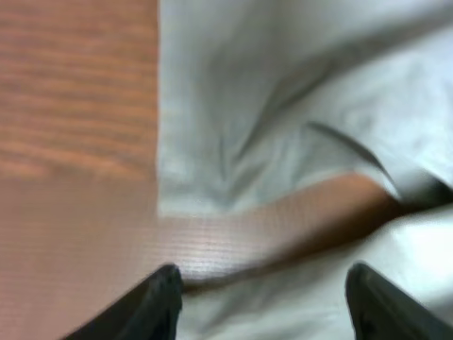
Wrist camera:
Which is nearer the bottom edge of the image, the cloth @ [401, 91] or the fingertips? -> The fingertips
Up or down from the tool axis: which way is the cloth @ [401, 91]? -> Up
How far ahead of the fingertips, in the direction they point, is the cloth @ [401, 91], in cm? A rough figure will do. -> 13 centimeters
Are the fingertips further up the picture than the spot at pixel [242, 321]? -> Yes
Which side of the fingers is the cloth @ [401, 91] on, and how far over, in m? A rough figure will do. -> Right by 0.09 meters
